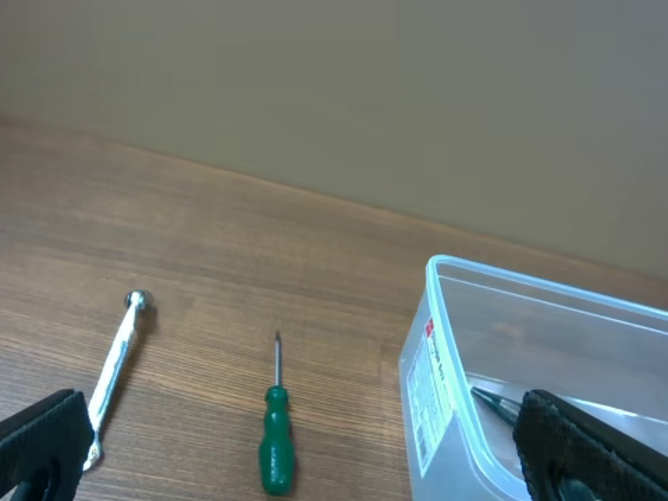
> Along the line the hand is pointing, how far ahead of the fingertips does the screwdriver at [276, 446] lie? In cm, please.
11.5
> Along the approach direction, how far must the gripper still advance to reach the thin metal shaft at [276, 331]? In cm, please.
22.9
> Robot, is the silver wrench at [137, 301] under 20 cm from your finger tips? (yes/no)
No
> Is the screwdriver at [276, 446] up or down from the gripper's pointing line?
down
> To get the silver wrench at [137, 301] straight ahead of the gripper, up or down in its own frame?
down
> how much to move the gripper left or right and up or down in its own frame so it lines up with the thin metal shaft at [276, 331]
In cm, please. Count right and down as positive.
-2.6, 14.7
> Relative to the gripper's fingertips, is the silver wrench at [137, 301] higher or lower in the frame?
Higher
